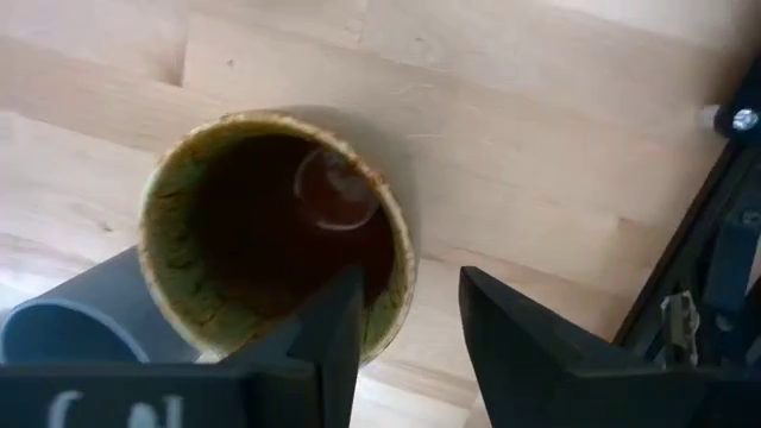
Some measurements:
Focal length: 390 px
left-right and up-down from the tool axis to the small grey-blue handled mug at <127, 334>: left 13 cm, down 6 cm
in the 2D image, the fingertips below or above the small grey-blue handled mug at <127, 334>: above
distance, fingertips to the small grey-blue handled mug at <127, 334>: 15 cm
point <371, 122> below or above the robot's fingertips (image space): above
